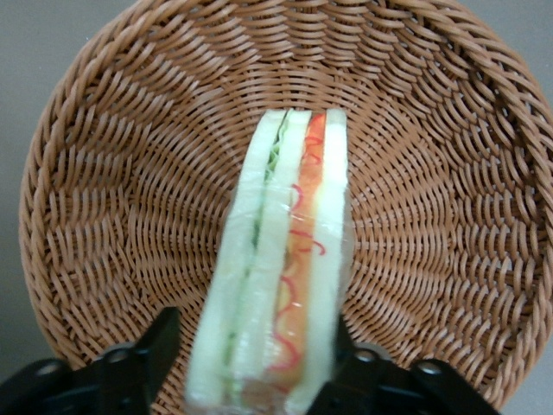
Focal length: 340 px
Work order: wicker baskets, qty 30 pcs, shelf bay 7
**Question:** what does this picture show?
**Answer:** A robot gripper's view of a packaged sandwich in a round wicker basket, with the black fingers on either side of it.

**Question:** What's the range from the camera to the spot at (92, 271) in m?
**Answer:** About 0.209 m.

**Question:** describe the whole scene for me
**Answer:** A wrapped sandwich with white bread, green and orange-red filling and red squiggles lies in a round brown woven basket. Two black gripper fingers reach in from the bottom edge, one on each side of the sandwich. The surface behind the basket is plain grey.

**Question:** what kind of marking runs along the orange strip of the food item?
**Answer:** Red squiggly lines

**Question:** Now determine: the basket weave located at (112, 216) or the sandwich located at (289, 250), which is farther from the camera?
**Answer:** The basket weave.

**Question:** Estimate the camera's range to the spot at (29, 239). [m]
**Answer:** The spot at (29, 239) sits about 0.185 m away.

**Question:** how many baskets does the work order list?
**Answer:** 30 pcs

